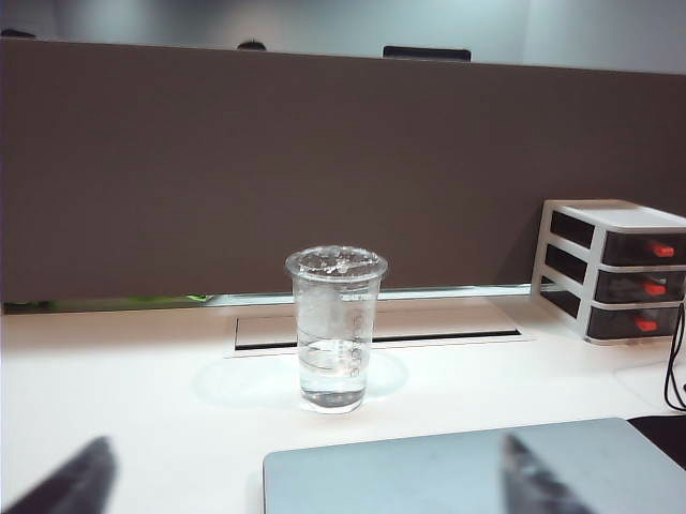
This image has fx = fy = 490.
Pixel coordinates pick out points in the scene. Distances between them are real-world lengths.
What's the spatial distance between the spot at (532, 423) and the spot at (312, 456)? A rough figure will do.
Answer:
Roughly 9 in in a straight line.
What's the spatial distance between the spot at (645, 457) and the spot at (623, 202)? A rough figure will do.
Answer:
Roughly 18 in in a straight line.
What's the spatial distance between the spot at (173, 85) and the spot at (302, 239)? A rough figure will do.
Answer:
Roughly 10 in in a straight line.
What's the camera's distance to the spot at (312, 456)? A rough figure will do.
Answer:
It's 15 in away.
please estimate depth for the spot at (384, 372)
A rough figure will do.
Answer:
About 21 in.
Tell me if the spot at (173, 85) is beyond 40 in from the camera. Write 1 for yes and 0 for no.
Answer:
0
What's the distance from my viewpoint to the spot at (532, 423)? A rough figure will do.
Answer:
Roughly 18 in from the viewpoint.
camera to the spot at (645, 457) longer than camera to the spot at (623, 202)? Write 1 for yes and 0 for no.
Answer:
0
